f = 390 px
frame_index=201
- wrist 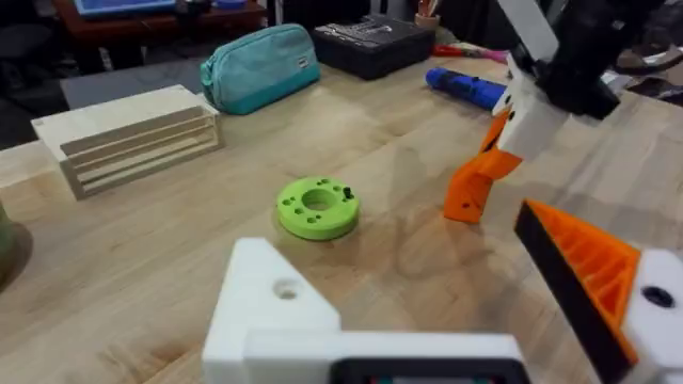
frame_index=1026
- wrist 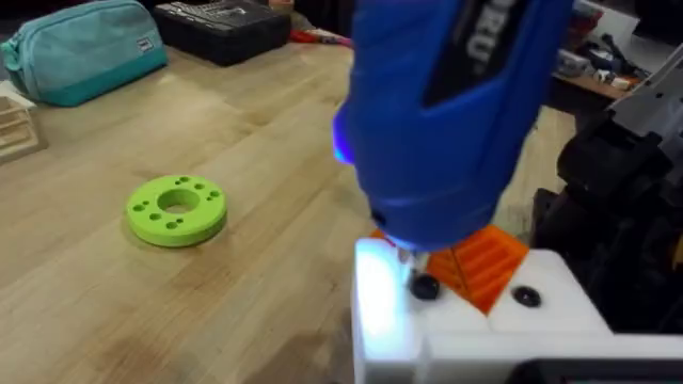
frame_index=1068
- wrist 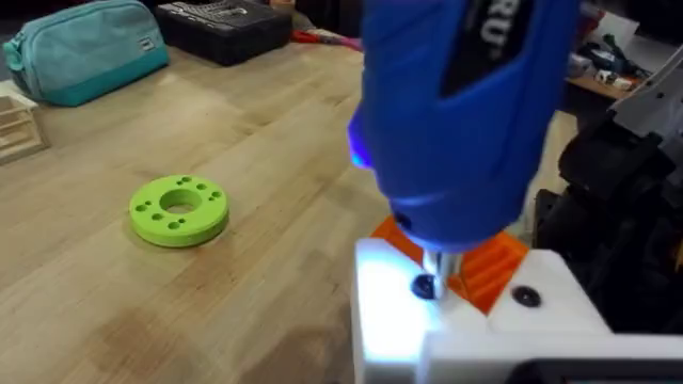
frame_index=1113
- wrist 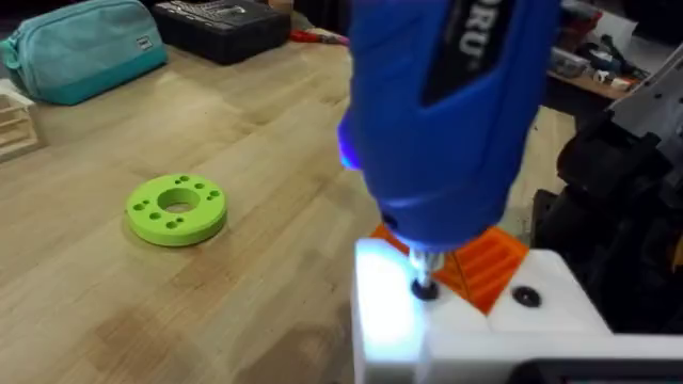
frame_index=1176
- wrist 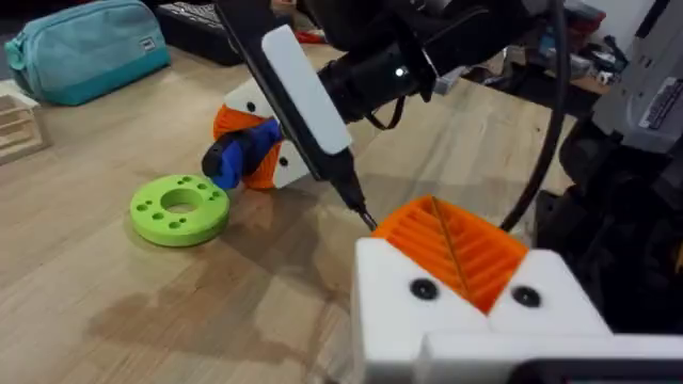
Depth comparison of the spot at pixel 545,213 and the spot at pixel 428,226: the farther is the spot at pixel 545,213.
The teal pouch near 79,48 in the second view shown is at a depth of 49.8 centimeters.
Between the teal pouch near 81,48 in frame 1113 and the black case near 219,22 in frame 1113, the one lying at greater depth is the black case.
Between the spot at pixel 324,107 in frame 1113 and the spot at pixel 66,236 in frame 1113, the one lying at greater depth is the spot at pixel 324,107 in frame 1113.
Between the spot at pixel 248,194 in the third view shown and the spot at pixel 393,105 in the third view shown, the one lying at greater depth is the spot at pixel 248,194 in the third view shown.
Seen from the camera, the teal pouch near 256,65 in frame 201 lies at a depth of 60.4 centimeters.
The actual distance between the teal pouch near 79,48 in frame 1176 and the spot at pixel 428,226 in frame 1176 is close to 54.2 centimeters.
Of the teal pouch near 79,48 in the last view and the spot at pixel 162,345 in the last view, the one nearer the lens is the spot at pixel 162,345 in the last view.
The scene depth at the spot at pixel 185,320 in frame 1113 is 29.8 centimeters.
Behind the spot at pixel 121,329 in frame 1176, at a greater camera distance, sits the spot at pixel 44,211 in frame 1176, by 7.3 centimeters.
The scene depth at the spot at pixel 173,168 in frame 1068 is 44.1 centimeters.
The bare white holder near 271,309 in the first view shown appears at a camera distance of 10.3 centimeters.
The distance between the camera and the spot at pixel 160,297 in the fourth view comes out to 30.9 centimeters.
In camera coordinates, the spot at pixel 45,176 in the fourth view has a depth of 39.0 centimeters.
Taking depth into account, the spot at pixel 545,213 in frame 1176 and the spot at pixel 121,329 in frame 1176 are 46.7 centimeters apart.
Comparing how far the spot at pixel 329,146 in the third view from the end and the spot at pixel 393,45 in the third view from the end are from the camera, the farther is the spot at pixel 329,146 in the third view from the end.
